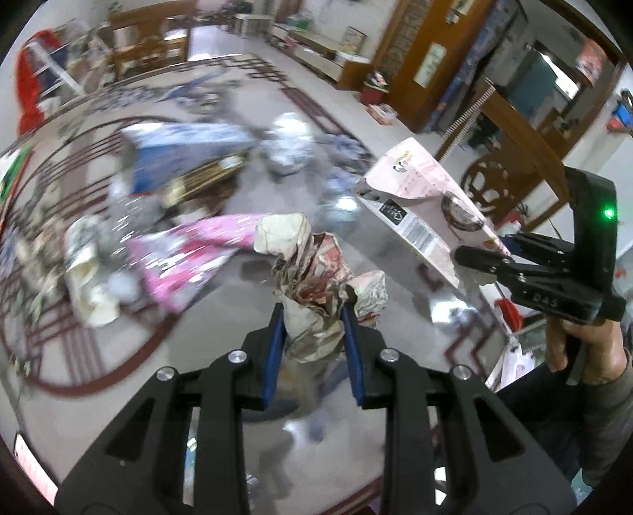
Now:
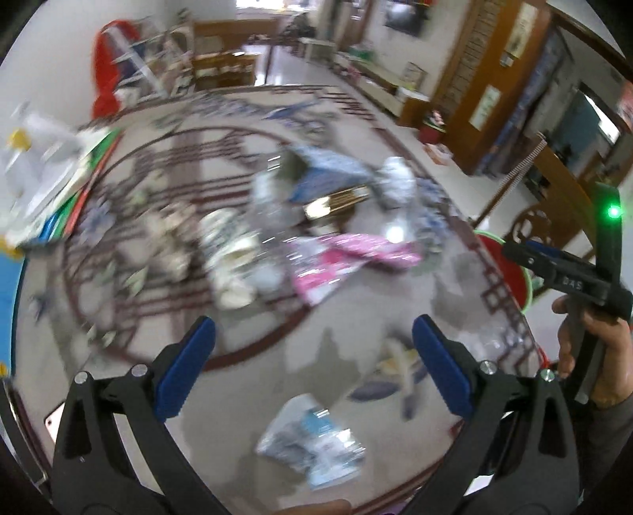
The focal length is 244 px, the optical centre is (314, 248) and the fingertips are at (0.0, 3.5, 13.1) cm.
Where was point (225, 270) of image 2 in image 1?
[77, 288]
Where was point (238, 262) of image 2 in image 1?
[88, 276]
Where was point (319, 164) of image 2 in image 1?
[154, 142]
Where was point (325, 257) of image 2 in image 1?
[183, 252]
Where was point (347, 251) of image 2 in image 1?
[209, 240]
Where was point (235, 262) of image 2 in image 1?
[86, 277]
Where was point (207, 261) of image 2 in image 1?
[69, 278]
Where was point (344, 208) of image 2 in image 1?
[207, 187]
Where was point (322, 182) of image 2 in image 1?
[168, 162]
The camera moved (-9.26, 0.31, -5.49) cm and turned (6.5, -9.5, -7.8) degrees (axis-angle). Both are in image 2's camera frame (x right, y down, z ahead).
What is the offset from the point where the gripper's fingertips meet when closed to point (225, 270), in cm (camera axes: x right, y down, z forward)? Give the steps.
Match in image 1: (77, 288)
Lens distortion: too large to triangulate
Estimated depth ≈ 21.6 cm
Right of the camera ≈ -8.3 cm
Down from the camera ≈ 2.0 cm
Offset = (right, down, depth) − fingertips = (-8.3, 2.0, 21.6) − (0.0, 3.5, 13.1) = (-8.3, -1.5, 8.5) cm
Between the fingers? no
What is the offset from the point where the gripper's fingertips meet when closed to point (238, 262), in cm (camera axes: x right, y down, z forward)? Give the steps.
Match in image 1: (88, 276)
Lens distortion: too large to triangulate
Estimated depth ≈ 21.4 cm
Right of the camera ≈ -6.9 cm
Down from the camera ≈ 1.3 cm
Offset = (right, down, depth) − fingertips = (-6.9, 1.3, 21.4) − (0.0, 3.5, 13.1) = (-6.9, -2.2, 8.3) cm
Between the fingers? no
